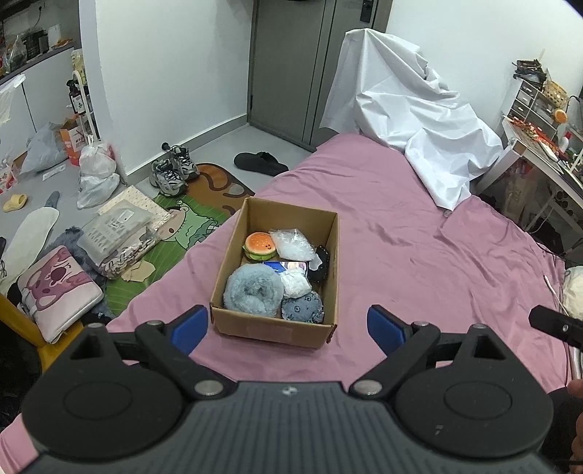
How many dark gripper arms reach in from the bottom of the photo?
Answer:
There are two dark gripper arms.
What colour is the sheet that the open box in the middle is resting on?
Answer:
Pink
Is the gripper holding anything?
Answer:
No, the gripper is not holding anything.
Which sits in front relative to the camera, the black slipper at (261, 163) or the pink bed sheet at (419, 248)?
Answer:
pink bed sheet
Compute the norm of the vector from the black slipper at (261, 163) to the cartoon rug at (190, 222). In centimeters, please. Number only.
Answer:
47.4
